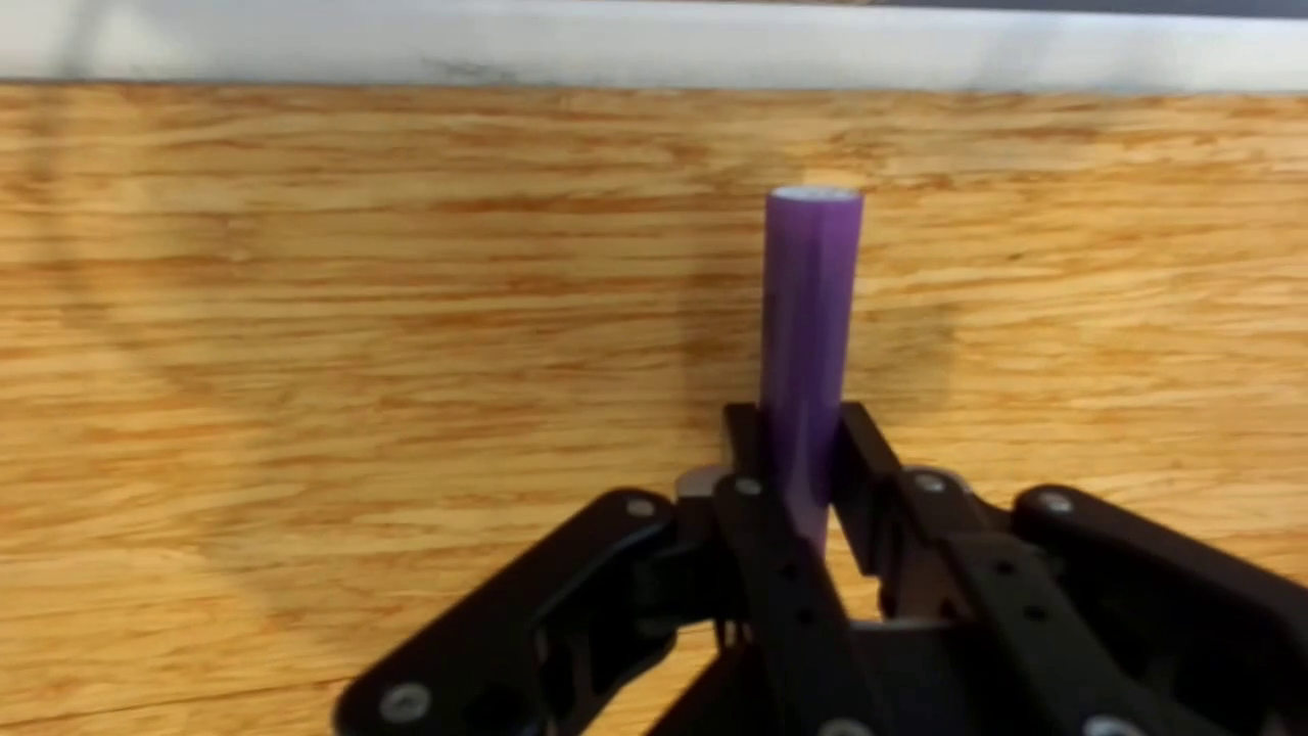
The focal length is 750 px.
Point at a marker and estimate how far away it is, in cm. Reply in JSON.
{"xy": [812, 296], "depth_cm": 14.5}
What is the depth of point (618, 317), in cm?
16.9
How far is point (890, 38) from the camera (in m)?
0.17
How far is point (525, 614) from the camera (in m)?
0.10
